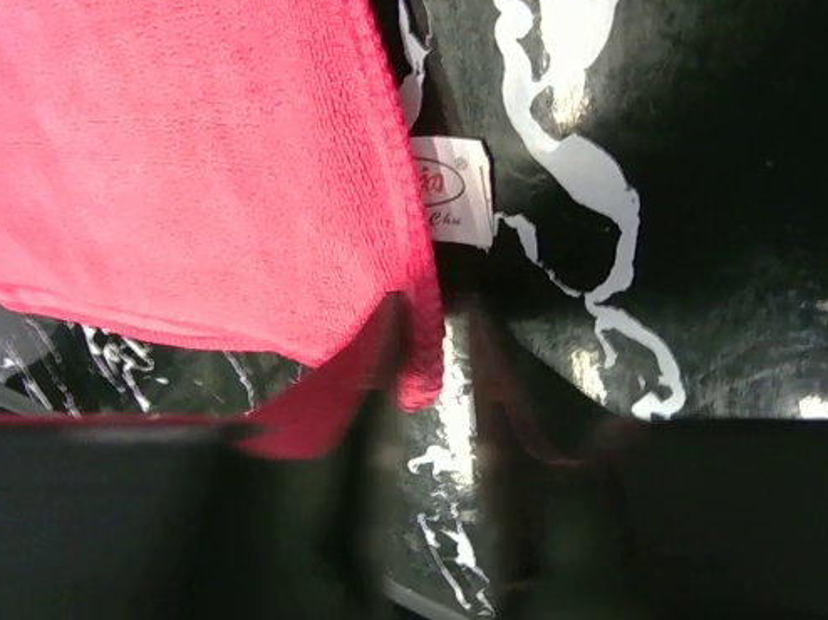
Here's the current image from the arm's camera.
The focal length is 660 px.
> Please tell me the depth of the bright red-pink square terry towel at <155, 149> as seen from the camera. I need it in inches.
6.7
> Which way is the bright red-pink square terry towel at <155, 149>, left or right of the gripper jaws?
left
